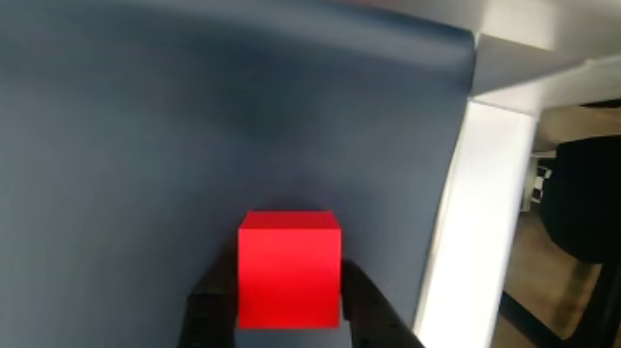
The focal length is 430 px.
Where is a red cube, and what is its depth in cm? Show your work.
Position in the image: (291, 250)
Opposite edges: (238, 270), (340, 270)
Apparent size = 340 − 238 = 102 px
Actual size ≈ 3.3 cm
Depth = focal length × actual size / apparent size = 430 × 3.3 / 102 = 13.9 cm
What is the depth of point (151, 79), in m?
0.19
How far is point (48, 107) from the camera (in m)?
0.18
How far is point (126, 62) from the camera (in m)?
0.19
